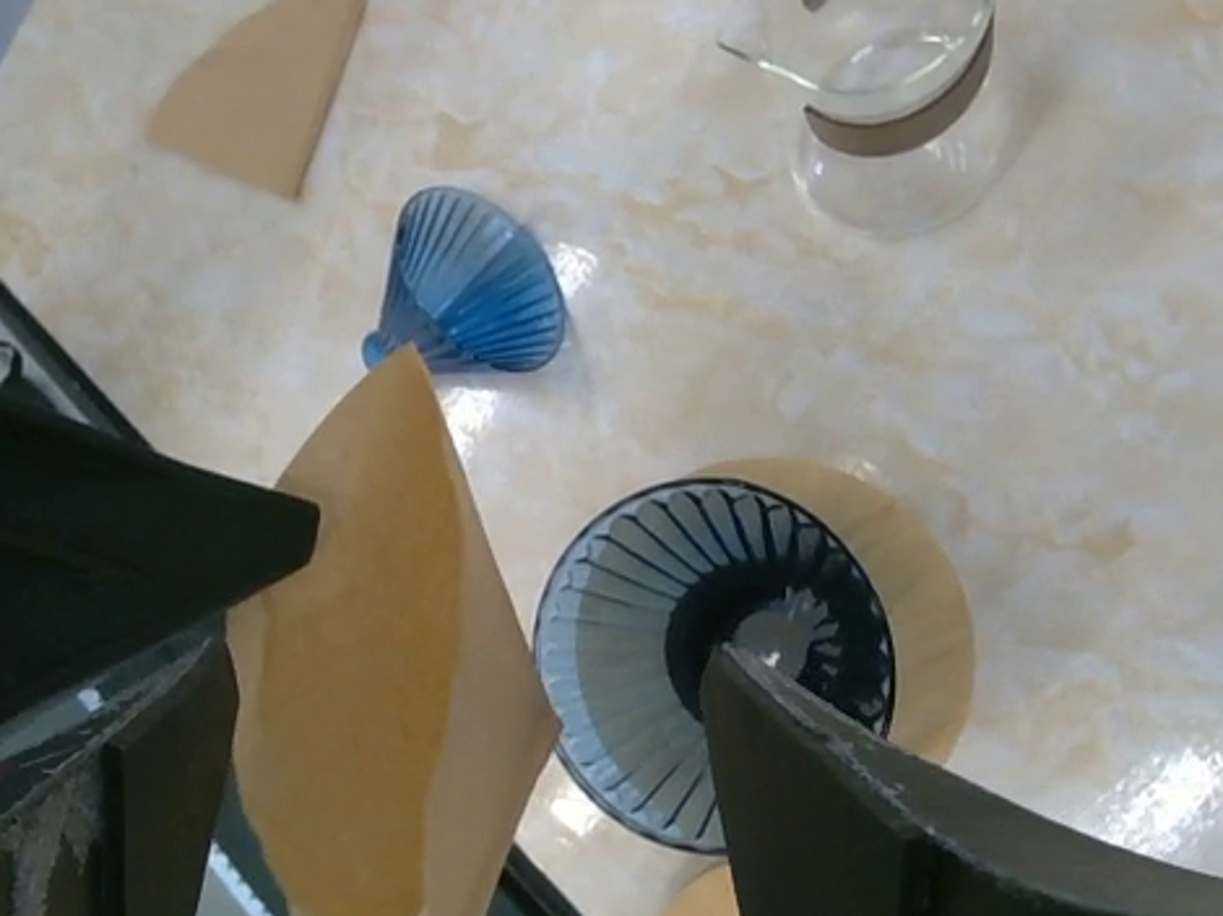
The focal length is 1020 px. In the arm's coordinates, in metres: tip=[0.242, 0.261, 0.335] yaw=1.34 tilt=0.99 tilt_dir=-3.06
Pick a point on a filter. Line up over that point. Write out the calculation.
Filter: at (391, 706)
Spot straight below the gripper: (721, 625)
Offset right in the image ≈ -0.036 m
Offset up in the image ≈ -0.013 m
Image right, in the arm's axes = (cos(yaw), sin(yaw)) = (cos(1.34), sin(1.34)) = (0.229, 0.973)
Image up, in the arm's axes = (-sin(yaw), cos(yaw)) = (-0.973, 0.229)
Move = offset right × image right + offset up × image up = -0.036 × (0.229, 0.973) + (-0.013) × (-0.973, 0.229) = (0.004, -0.038) m
Goal = tip + move = (0.242, 0.261) + (0.004, -0.038) = (0.246, 0.223) m
Length of the move = √(0.004² + (-0.038)²) = 0.038 m
Already lined up (within 0.02 m)? 0.038 ≥ 0.02, so no
